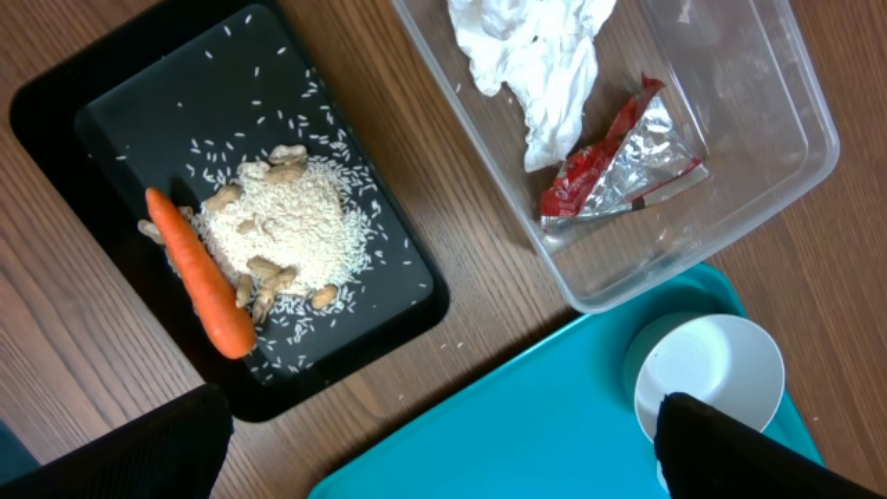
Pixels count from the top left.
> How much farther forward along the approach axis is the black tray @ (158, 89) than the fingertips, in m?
Approx. 0.262 meters.
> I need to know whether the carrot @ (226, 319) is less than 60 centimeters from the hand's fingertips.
Yes.
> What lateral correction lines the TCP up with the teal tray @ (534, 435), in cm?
Right: 7.7 centimeters.
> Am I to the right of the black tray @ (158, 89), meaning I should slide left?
Yes.
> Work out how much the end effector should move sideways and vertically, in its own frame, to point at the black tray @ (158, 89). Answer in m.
Left: 0.202 meters, up: 0.036 meters.
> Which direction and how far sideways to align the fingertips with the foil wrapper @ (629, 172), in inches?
Right: 5.1 inches.
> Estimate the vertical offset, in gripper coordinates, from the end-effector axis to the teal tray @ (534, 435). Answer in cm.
Down: 24.4 centimeters.
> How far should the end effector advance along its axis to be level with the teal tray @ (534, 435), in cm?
Approx. 20.9 centimeters.
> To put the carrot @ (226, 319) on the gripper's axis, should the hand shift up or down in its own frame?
Down.
